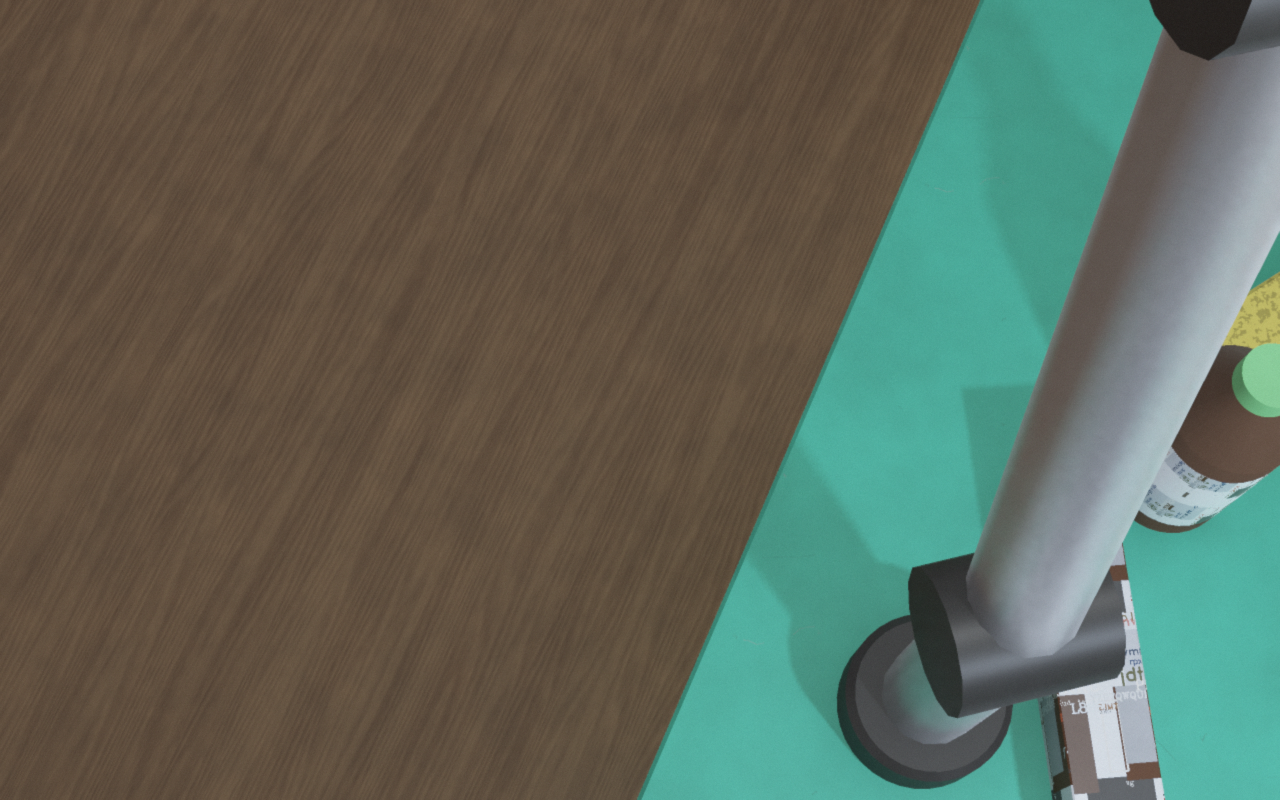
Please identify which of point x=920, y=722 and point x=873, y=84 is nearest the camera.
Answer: point x=920, y=722
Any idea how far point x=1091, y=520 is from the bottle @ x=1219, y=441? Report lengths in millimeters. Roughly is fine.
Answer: 271mm
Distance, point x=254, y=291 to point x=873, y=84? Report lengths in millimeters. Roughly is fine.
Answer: 665mm
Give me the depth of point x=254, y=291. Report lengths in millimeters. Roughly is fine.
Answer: 1917mm
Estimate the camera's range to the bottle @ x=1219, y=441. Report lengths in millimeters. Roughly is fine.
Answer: 885mm
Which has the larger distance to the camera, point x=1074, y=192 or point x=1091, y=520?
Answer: point x=1074, y=192
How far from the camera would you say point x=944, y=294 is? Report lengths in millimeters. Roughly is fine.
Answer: 1028mm
